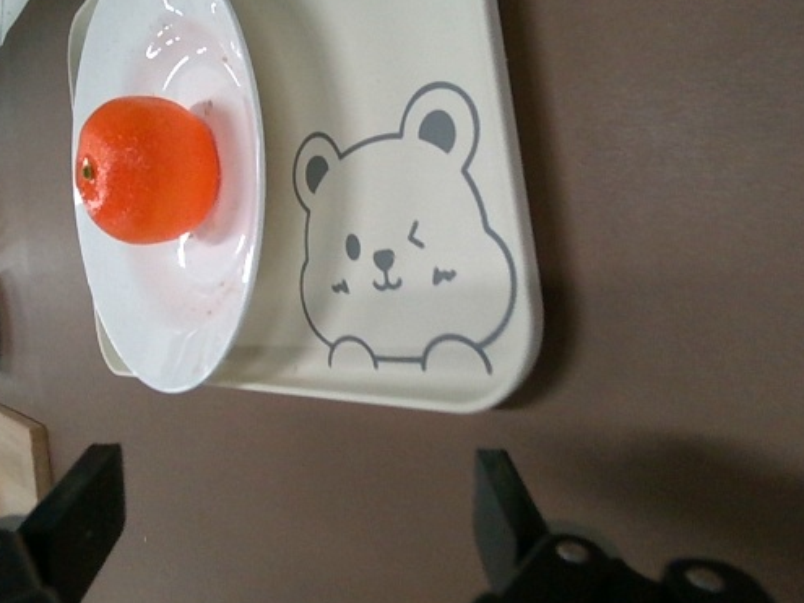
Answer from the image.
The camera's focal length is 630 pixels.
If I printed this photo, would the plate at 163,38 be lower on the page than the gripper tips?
No.
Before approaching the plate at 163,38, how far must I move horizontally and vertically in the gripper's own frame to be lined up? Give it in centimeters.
Move 8.9 cm to the left and 14.8 cm up.
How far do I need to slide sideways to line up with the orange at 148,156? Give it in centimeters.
Best guess: 8.0 cm to the left.
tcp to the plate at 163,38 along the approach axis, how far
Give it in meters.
Something like 0.204 m.
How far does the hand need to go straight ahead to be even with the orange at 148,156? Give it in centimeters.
Still 14.2 cm.
